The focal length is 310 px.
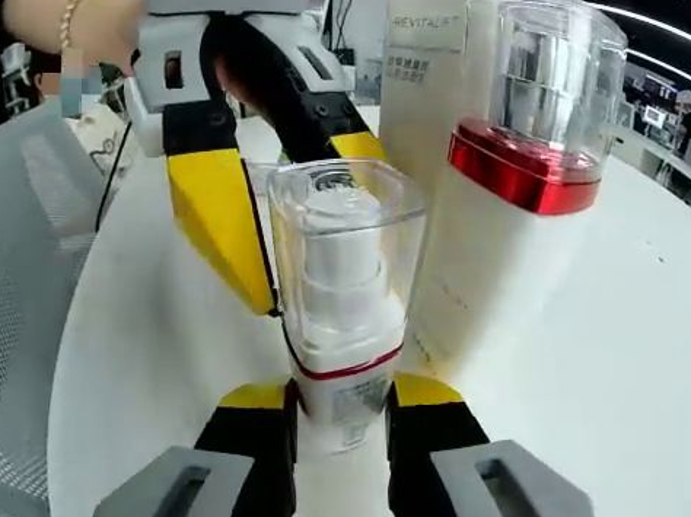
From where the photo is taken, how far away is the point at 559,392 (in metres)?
0.139

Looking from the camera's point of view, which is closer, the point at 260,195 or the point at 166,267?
the point at 166,267

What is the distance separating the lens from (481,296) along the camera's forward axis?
0.075m

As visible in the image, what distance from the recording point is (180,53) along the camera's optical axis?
0.084 meters

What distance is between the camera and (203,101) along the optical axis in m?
0.081

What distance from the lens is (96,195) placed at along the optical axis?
311 mm

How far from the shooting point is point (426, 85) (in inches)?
3.55

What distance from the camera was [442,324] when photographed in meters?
0.094

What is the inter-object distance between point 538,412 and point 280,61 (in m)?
0.213

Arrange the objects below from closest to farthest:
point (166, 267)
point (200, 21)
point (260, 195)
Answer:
point (200, 21) < point (166, 267) < point (260, 195)

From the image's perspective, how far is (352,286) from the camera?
0.204 feet

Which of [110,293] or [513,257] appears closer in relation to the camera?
[513,257]

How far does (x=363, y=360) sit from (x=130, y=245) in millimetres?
272

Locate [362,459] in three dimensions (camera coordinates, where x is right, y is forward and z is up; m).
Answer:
(0.008, 0.121, -0.093)

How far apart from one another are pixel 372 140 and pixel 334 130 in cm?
1.5

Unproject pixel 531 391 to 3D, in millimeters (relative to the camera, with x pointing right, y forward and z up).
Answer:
(107, 143, -78)

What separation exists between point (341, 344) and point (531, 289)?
0.051 meters
